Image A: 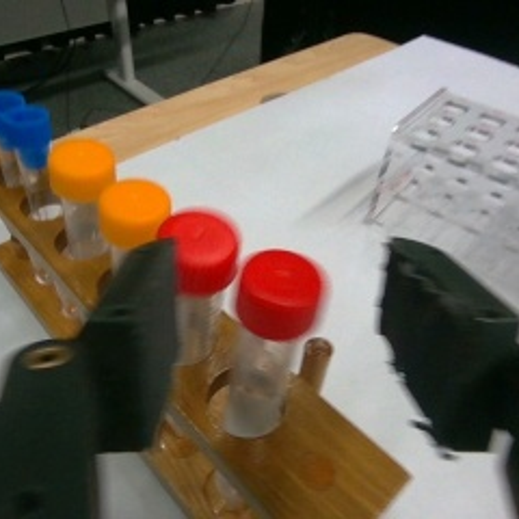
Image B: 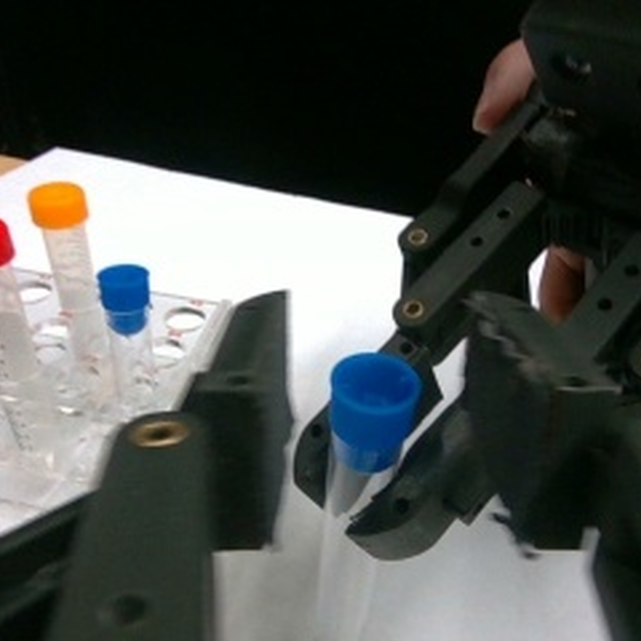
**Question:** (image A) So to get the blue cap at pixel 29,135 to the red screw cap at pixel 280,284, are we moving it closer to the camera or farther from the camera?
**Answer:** Closer.

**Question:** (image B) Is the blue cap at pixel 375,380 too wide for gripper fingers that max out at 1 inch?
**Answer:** Nope.

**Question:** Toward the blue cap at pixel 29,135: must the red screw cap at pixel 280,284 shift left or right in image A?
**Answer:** Left.

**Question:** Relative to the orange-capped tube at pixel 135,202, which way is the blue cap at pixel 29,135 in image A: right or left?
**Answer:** Left.

